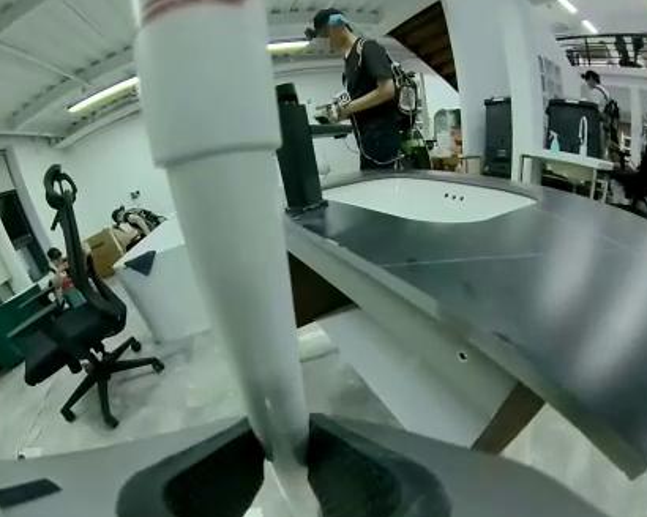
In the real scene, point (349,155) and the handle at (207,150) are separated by five hundred nineteen centimetres, point to point.
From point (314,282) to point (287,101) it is sixty-seven centimetres.
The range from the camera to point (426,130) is four hundred forty-one centimetres.
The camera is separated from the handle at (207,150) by five centimetres.
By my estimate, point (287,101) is thirty centimetres from the camera.
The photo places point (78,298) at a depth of one hundred fifty-nine centimetres.
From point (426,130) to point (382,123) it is three hundred ninety-two centimetres.
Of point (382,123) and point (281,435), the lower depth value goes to point (281,435).
